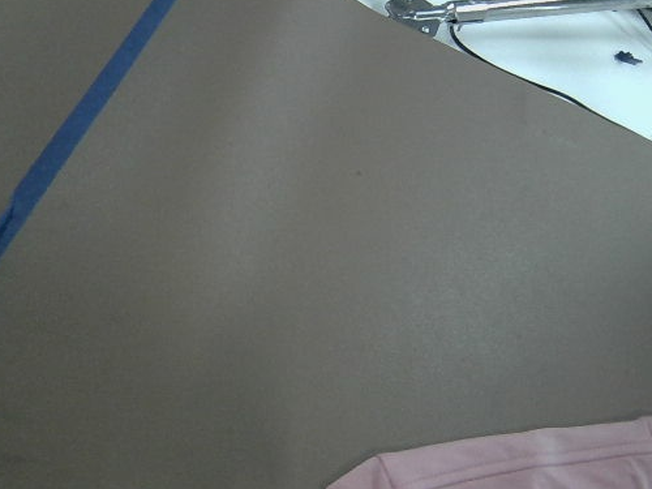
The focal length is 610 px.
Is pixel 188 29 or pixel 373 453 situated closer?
pixel 373 453

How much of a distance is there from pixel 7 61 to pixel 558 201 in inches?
10.76

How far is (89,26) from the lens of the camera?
0.284 metres

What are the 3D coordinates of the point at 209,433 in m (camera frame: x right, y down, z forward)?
(-0.041, 0.067, 0.211)

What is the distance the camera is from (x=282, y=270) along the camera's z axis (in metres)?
0.252

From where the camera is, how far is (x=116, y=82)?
0.273 meters

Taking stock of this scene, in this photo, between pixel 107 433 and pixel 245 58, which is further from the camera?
pixel 245 58

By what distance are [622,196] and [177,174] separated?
9.57 inches

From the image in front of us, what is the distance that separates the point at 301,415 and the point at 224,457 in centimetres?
3.2

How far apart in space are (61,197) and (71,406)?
0.273ft

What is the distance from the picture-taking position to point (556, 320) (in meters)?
0.284

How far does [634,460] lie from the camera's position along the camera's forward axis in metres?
0.259

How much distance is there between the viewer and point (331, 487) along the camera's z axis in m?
0.215

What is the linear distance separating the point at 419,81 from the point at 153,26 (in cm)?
14.1

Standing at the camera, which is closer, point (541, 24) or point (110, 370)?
point (110, 370)

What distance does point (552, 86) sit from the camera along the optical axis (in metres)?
0.556

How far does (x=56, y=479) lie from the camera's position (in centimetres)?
19.0

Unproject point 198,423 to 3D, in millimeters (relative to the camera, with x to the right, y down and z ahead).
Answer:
(-45, 63, 212)

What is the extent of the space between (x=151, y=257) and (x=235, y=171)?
5.7 centimetres

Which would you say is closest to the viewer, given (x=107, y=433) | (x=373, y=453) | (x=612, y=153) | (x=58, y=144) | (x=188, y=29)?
(x=107, y=433)

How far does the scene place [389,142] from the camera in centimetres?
30.7

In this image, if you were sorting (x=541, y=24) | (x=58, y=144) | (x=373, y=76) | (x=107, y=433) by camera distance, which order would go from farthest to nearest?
(x=541, y=24) > (x=373, y=76) > (x=58, y=144) > (x=107, y=433)

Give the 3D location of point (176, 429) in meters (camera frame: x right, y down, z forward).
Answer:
(-0.052, 0.065, 0.209)
